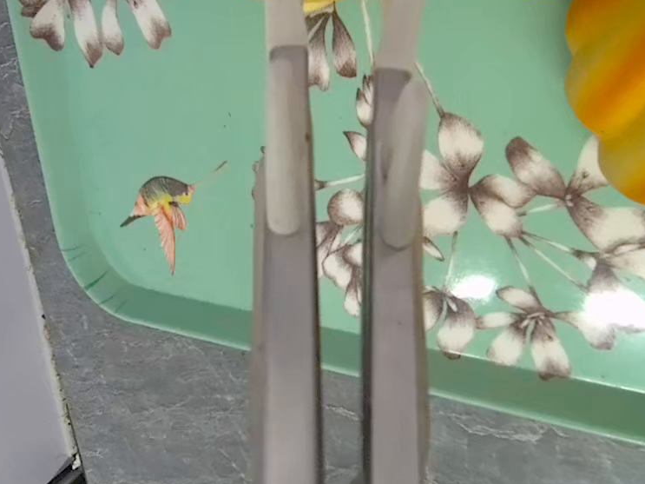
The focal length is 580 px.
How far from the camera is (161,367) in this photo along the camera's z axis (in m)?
0.36

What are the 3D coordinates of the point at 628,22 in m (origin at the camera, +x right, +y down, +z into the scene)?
(0.086, -0.058, 0.165)

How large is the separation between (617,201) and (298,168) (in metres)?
0.17

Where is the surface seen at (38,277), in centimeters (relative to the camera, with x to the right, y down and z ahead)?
(-18.3, 2.1, 37.9)

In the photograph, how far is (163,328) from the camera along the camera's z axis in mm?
346

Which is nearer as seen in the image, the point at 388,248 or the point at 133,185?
the point at 388,248

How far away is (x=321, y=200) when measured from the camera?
0.869 feet

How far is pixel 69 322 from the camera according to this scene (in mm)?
382

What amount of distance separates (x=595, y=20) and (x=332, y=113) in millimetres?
107

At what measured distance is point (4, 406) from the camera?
17.94 inches

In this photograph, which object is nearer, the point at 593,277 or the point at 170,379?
the point at 593,277

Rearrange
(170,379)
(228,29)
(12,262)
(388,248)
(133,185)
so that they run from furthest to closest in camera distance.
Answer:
1. (12,262)
2. (170,379)
3. (133,185)
4. (228,29)
5. (388,248)

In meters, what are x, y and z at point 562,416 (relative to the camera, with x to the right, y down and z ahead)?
(0.097, 0.066, 0.237)

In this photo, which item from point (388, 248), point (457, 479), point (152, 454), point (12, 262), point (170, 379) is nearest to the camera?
point (388, 248)

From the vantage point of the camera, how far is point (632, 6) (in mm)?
165

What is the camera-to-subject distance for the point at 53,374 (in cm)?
49.0

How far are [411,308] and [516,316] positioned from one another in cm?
18.6

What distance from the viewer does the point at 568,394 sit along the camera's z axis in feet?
0.79

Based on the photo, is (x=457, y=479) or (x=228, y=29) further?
(x=457, y=479)

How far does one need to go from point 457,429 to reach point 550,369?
57 millimetres

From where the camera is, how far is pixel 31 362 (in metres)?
0.47

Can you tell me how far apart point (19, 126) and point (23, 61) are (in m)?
0.06

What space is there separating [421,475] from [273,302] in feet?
0.09
